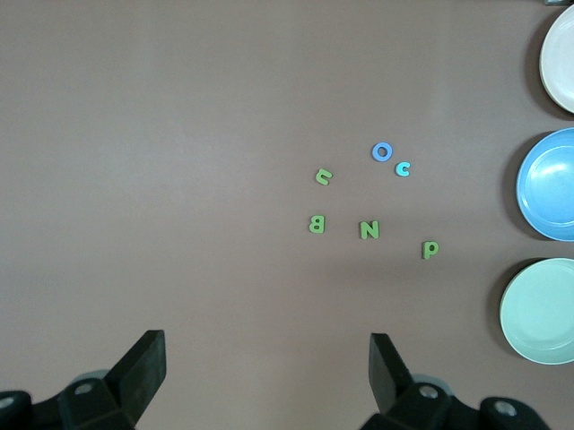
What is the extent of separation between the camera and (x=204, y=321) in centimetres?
64.7

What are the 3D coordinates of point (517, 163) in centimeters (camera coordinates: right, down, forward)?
(41.1, -10.0, 62.3)

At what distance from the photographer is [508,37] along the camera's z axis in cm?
60.4

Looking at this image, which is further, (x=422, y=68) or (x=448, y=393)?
(x=422, y=68)

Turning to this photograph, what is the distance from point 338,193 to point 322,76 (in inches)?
8.13

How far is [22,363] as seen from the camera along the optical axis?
25.69 inches

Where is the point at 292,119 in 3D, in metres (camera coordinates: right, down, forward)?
(0.005, -0.176, 0.614)

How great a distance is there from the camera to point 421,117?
0.615 meters

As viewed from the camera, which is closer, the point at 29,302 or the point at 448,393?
the point at 448,393

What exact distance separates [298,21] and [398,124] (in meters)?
0.251

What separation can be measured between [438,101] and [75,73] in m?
0.641

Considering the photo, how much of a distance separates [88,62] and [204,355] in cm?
56.8

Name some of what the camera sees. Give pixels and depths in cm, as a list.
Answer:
- green letters [369, 230]: 62.8 cm

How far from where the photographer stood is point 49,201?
625mm

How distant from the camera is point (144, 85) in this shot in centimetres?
60.8

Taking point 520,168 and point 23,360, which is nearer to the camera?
point 520,168

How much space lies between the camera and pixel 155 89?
60.8 centimetres

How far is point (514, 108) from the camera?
61.4cm
